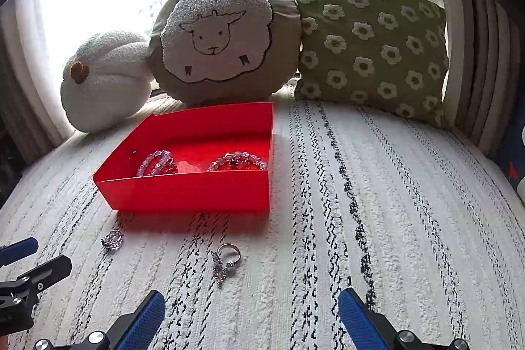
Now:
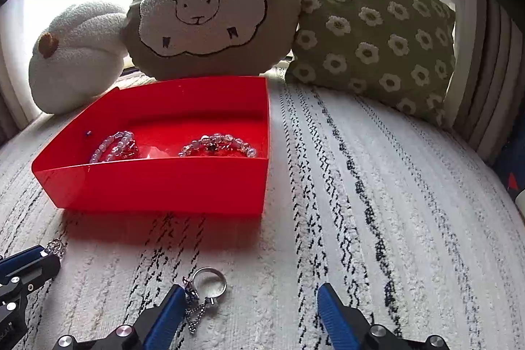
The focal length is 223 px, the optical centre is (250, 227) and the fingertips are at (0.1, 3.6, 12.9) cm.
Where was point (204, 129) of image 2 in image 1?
[225, 148]
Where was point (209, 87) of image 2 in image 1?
[228, 113]
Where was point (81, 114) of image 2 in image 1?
[127, 138]
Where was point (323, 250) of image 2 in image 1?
[313, 232]
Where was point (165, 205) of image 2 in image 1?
[199, 205]
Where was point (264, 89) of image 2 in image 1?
[270, 113]
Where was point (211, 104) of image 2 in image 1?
[230, 126]
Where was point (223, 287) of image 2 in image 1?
[241, 257]
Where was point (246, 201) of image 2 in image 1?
[258, 201]
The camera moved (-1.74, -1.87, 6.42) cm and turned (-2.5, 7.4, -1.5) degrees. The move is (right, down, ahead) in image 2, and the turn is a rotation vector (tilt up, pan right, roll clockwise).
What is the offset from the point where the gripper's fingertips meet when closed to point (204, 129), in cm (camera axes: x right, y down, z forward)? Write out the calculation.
Match in image 1: (225, 148)
Lens distortion: small
Corrected for the turn = (225, 148) rotated by (2.5, -7.4, 1.5) degrees = (197, 134)
Disparity in x = 197 - 204 = -7 px, too small to triangulate
Depth ≈ 23.5 cm
Right of the camera ≈ -5.2 cm
Down from the camera ≈ -11.2 cm
Offset = (right, down, depth) - fingertips = (-5.2, -11.2, 23.5) - (0.1, 3.6, 12.9) = (-5.3, -14.8, 10.6) cm
If I closed now, would that point be between the fingertips? no
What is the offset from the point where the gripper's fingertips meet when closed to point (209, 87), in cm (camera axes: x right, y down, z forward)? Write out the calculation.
Match in image 1: (228, 113)
Lens distortion: too large to triangulate
Depth ≈ 23.1 cm
Right of the camera ≈ -5.0 cm
Down from the camera ≈ -17.1 cm
Offset = (right, down, depth) - fingertips = (-5.0, -17.1, 23.1) - (0.1, 3.6, 12.9) = (-5.1, -20.7, 10.2) cm
If I closed now, would that point be between the fingertips? no
